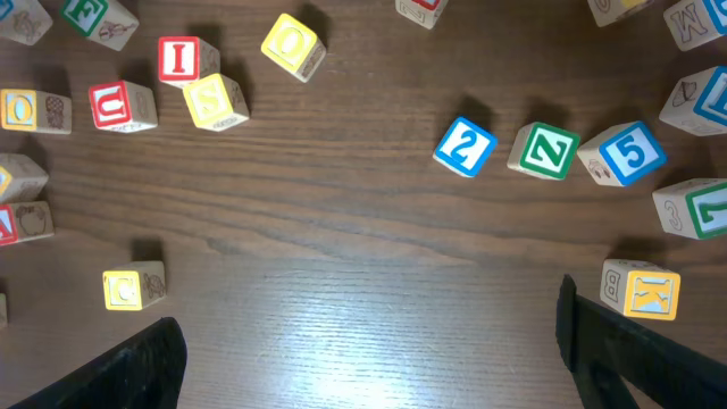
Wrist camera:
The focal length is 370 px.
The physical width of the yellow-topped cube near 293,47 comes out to 1.5 in.
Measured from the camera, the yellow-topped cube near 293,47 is 9.6 in away.
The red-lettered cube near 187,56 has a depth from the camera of 9.9 in.
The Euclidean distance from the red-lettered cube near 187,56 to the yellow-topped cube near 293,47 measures 3.0 in.
